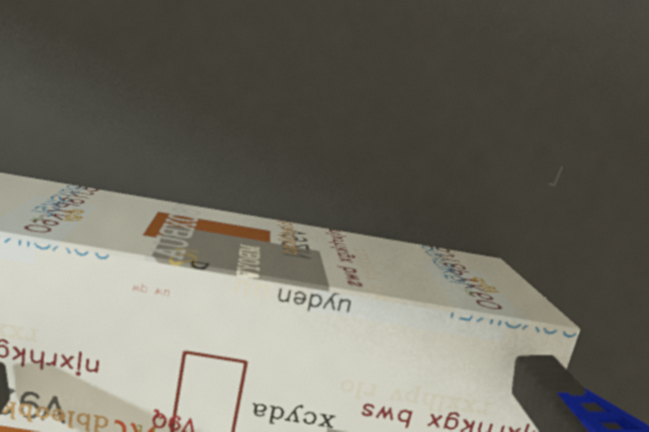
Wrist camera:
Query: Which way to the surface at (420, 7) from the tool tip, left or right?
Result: right
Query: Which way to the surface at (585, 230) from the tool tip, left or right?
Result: right
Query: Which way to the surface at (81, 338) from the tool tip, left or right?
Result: left
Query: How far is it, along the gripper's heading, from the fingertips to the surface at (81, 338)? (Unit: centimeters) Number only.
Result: 0.6
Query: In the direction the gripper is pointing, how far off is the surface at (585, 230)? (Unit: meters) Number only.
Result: 0.050
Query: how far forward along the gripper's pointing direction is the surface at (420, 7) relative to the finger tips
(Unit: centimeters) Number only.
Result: 5.2
